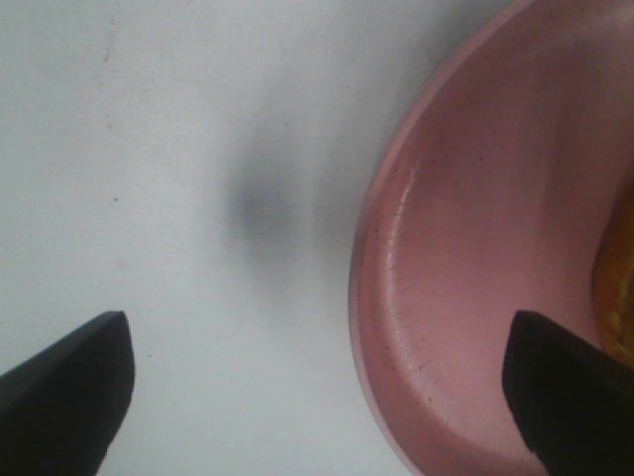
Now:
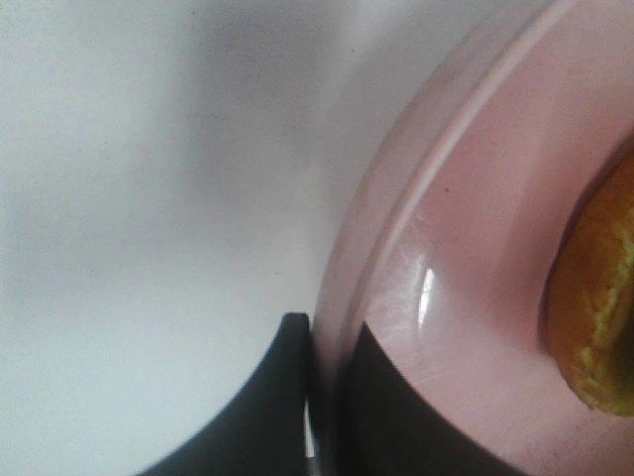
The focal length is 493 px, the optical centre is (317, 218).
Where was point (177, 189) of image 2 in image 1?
[280, 276]
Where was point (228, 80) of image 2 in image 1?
[317, 180]
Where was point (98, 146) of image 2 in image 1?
[214, 245]
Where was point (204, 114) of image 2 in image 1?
[298, 211]
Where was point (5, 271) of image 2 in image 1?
[155, 342]
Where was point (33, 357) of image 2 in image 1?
[179, 410]
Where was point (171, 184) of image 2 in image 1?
[275, 272]
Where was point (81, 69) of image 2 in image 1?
[198, 188]
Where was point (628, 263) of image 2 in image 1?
out of view
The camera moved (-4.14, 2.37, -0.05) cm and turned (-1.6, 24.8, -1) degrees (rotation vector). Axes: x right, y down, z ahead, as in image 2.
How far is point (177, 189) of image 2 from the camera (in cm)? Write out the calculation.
Same point in image 1: (280, 276)
Lens distortion: small
With the camera's turn undone = (280, 276) rotated by (1.6, -24.8, 1) degrees = (42, 266)
Disparity in x = 42 − 177 = -135 px
Pixels from centre = 42 − 317 = -275 px
Depth = (focal length × move right − pixels from centre × move ahead) / disparity = (493 × (-4.14) − (-275) × (-0.05)) / (-135) = (-2041.02 − 13.75) / (-135) = -2054.77 / (-135) = 15.2 cm
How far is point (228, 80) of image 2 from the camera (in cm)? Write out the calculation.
Same point in image 1: (317, 180)
Lens distortion: small
With the camera's turn undone = (317, 180) rotated by (1.6, -24.8, 1) degrees = (90, 159)
Disparity in x = 90 − 228 = -138 px
Pixels from centre = 90 − 317 = -227 px
Depth = (focal length × move right − pixels from centre × move ahead) / disparity = (493 × (-4.14) − (-227) × (-0.05)) / (-138) = (-2041.02 − 11.35) / (-138) = -2052.37 / (-138) = 14.9 cm
